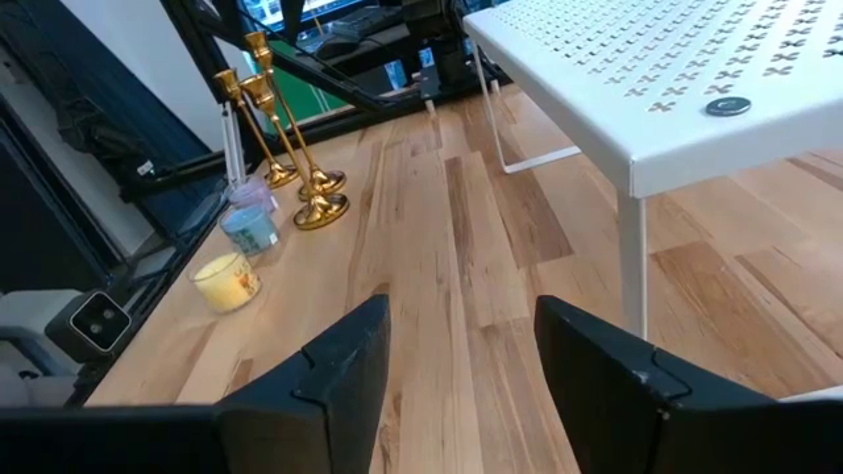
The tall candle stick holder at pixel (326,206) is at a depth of 19.0 inches.
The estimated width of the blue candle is 1.8 inches.
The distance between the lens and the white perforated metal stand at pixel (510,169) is 17.6 inches.
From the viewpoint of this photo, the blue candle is 17.8 inches away.
